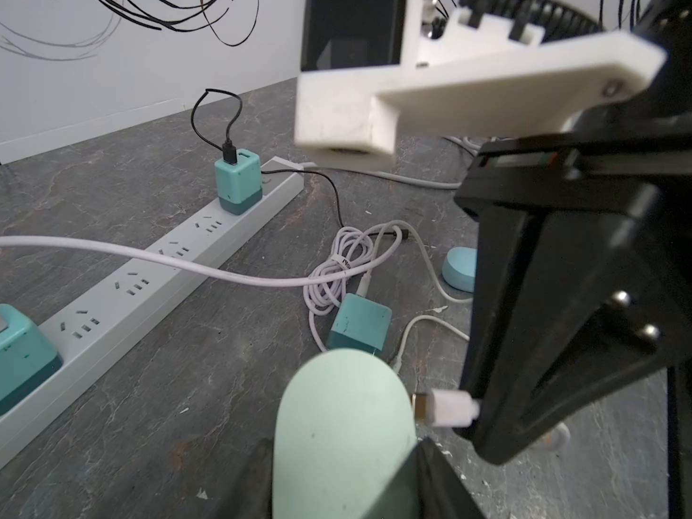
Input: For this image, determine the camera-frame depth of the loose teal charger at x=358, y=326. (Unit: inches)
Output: Around 9.5 in.
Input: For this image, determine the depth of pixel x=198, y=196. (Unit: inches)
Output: Around 15.2 in.
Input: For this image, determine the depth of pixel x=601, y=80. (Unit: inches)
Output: Around 3.0 in.
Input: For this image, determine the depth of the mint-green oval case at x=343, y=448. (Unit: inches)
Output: Around 3.2 in.
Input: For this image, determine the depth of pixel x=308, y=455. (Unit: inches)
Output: Around 3.1 in.
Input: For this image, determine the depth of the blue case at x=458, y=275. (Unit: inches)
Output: Around 12.2 in.
